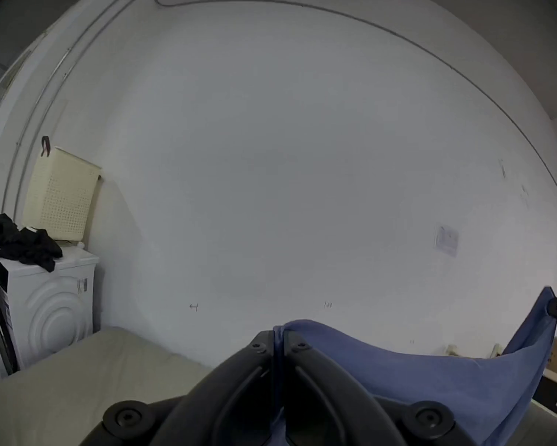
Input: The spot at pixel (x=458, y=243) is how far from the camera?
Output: 1.005 m
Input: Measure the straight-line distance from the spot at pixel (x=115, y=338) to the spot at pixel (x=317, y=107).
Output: 1.622 m
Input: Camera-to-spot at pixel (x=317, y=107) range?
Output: 1.066 m
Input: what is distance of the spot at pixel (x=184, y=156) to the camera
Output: 1.018 m
